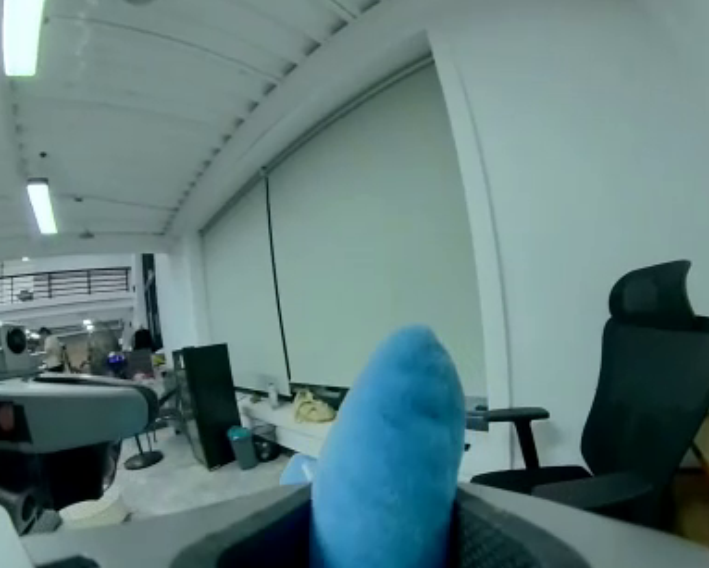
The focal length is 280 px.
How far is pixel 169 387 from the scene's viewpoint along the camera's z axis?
265.8cm

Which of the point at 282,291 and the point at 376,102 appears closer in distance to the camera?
the point at 376,102

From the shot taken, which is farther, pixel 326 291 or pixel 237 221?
pixel 237 221

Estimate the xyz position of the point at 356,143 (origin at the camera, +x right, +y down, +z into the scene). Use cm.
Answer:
(0.3, -90.6, 178.1)

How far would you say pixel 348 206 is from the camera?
1.797m

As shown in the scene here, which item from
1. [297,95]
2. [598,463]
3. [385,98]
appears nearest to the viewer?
[598,463]

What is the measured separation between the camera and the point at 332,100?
1830 mm

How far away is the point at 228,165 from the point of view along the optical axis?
8.152 feet

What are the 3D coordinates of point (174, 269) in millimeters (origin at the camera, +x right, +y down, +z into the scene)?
(-2667, -313, 3913)

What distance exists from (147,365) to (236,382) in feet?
6.805

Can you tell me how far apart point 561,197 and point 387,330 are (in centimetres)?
106.8

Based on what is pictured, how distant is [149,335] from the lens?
17.280 ft

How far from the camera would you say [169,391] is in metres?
2.500

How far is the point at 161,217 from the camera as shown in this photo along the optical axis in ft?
11.703

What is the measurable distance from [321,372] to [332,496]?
6.516 ft

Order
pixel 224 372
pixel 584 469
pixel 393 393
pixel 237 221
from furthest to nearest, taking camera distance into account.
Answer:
pixel 237 221 → pixel 224 372 → pixel 584 469 → pixel 393 393

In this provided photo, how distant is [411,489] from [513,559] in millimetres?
35

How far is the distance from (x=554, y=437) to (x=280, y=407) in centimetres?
209.0

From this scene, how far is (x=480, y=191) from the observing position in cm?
108.5

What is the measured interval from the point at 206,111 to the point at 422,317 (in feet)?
7.513

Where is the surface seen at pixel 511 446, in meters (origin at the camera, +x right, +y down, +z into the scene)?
(0.644, 0.641, 0.899)

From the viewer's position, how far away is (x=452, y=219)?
4.366ft

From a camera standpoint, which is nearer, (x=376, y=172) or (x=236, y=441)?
(x=376, y=172)
